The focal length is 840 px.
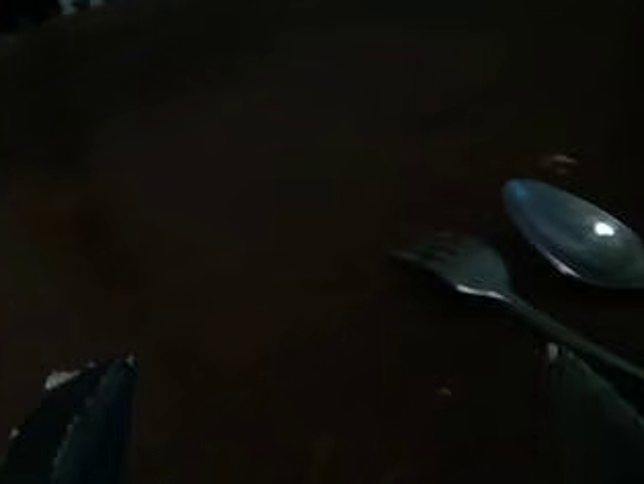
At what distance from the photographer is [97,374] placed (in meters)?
0.103

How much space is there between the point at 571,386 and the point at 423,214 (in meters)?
0.263

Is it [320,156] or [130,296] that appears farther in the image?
[320,156]

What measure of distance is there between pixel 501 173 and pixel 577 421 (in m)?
0.296

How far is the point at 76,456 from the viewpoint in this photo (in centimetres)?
8.5

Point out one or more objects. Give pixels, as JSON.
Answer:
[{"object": "fork", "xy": [597, 349]}]

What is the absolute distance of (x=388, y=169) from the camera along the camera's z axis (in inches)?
15.74

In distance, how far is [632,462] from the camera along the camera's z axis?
0.088m

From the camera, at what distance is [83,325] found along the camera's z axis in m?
0.320

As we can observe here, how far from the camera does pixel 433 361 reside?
28.8cm

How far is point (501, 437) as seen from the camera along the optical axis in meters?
0.258

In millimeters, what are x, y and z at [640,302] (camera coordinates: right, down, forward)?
(113, 21, 306)

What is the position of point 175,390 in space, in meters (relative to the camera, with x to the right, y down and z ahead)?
(-0.051, 0.051, 0.286)

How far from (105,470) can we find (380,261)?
25.0 cm

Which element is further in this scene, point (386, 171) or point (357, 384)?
point (386, 171)

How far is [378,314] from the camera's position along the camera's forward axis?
1.022 feet

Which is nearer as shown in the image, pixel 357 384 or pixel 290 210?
pixel 357 384
